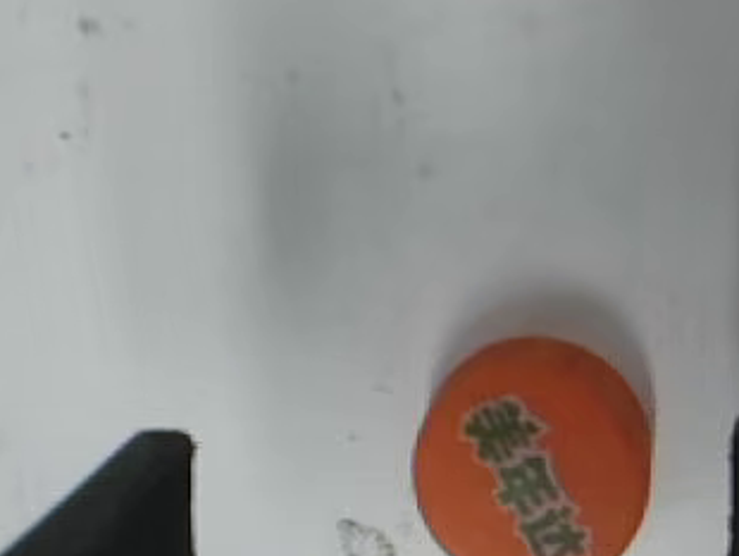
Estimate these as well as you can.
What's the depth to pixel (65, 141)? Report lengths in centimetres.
I'd say 15.4 centimetres.
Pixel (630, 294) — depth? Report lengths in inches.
5.5 inches from the camera.
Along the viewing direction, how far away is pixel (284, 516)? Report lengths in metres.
The camera is 0.161 metres from pixel (284, 516).
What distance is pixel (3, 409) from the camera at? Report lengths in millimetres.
Roughly 167 millimetres.
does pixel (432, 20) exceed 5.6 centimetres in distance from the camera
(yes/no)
yes
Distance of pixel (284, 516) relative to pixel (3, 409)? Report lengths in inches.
Close to 1.6 inches.
